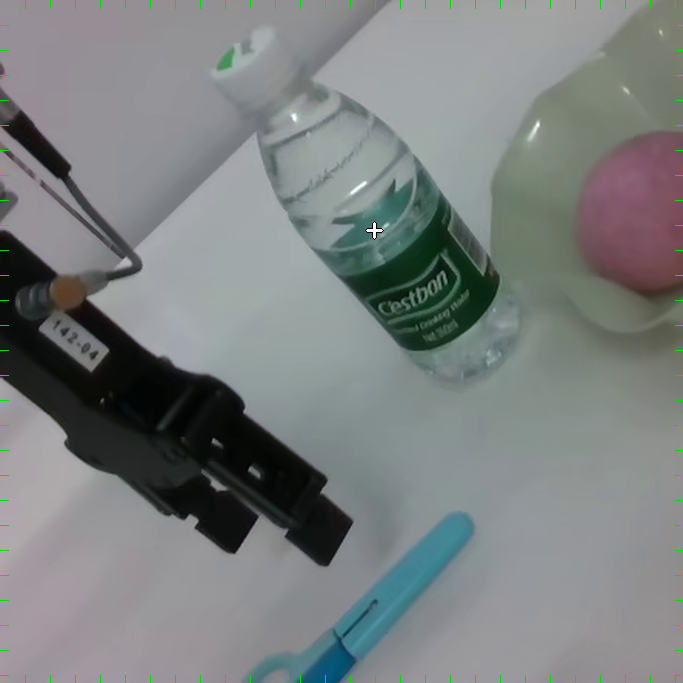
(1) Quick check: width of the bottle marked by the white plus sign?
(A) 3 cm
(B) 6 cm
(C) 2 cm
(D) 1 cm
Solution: B
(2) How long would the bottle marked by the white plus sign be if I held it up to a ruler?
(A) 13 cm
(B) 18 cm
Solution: B
